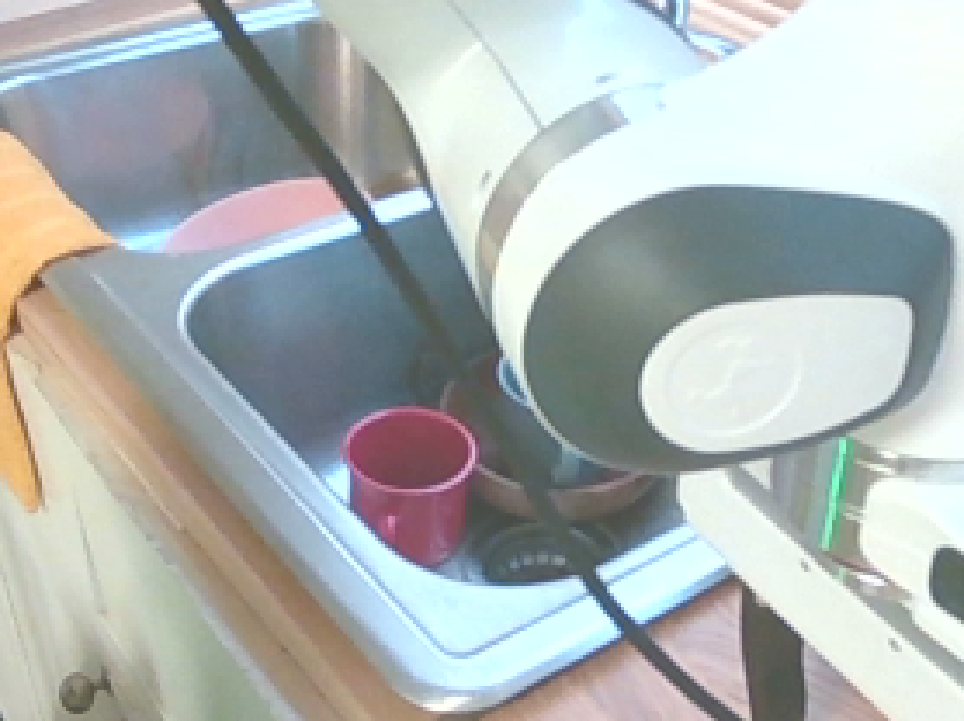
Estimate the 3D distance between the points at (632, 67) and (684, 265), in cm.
7.9
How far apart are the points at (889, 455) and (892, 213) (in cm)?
8.8
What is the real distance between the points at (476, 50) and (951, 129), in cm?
14.1
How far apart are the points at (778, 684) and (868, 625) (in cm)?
9.8
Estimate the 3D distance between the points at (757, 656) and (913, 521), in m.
0.168
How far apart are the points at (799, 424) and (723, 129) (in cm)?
7.6
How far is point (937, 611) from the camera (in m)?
0.396
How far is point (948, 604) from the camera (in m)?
0.390
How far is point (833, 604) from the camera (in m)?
0.470
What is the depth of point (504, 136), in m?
0.374
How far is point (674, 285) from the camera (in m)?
0.316
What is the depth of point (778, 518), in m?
0.489
